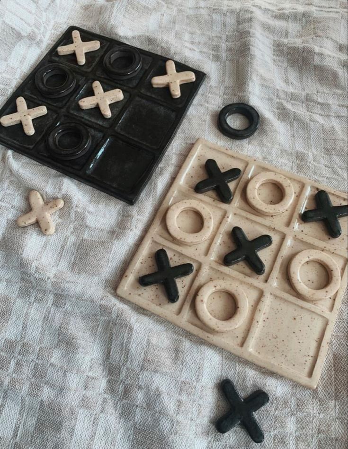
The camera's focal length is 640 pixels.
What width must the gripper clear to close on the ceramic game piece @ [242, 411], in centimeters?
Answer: 3.8
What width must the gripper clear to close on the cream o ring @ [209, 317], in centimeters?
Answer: 3.7
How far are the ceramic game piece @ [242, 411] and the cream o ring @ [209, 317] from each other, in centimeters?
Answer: 6.6
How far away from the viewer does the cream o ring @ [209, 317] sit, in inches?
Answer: 17.3
